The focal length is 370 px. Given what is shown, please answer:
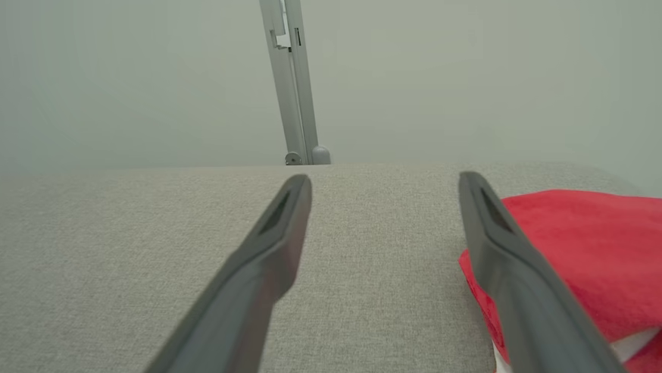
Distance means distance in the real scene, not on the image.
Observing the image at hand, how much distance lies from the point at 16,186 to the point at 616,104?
1.045 meters

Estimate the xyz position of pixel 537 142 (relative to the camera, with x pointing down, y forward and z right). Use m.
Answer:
(-0.093, 0.761, 0.445)

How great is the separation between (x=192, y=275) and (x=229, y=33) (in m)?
0.546

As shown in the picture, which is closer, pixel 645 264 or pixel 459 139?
pixel 645 264

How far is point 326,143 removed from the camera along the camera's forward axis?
84.7 centimetres

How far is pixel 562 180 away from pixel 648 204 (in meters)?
0.185

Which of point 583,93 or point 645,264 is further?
point 583,93

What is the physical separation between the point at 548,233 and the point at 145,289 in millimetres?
329

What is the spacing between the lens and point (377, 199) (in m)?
0.426

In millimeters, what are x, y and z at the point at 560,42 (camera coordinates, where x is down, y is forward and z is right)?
(-274, 648, 436)

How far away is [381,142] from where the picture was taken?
82.1 centimetres

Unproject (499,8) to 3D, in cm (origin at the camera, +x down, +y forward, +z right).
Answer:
(-32.8, 63.7, 31.1)

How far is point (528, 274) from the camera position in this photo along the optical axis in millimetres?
72

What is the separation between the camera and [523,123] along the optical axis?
0.743 m

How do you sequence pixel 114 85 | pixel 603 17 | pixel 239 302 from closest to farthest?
pixel 239 302 < pixel 603 17 < pixel 114 85

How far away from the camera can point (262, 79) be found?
0.776m

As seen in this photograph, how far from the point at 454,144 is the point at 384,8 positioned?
1.054ft

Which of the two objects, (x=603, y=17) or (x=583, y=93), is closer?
(x=603, y=17)

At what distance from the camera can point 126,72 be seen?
2.658ft

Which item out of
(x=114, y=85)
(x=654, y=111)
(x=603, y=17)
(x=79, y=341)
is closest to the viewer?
(x=79, y=341)

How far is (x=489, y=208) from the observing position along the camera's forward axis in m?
0.091

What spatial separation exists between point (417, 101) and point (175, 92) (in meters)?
0.516

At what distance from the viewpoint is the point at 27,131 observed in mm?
924
